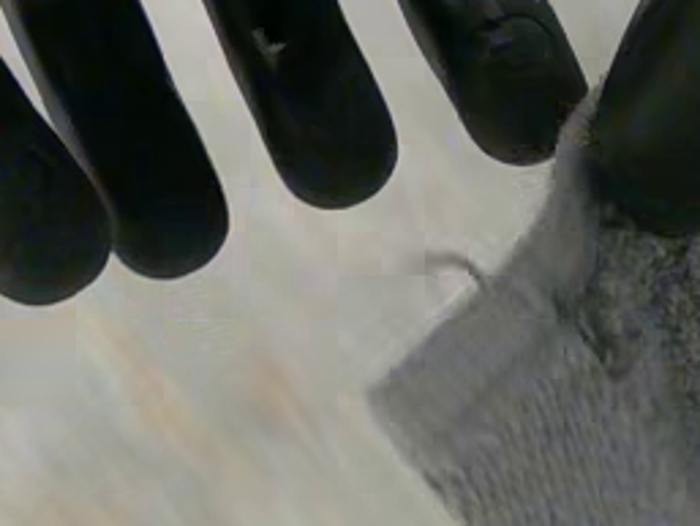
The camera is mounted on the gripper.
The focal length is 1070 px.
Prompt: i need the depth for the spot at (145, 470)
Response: about 58.9 cm

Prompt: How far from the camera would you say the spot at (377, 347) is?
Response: about 60.6 cm

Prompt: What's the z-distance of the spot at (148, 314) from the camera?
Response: about 60.8 cm

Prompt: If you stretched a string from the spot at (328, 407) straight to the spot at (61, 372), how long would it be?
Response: about 15.2 cm

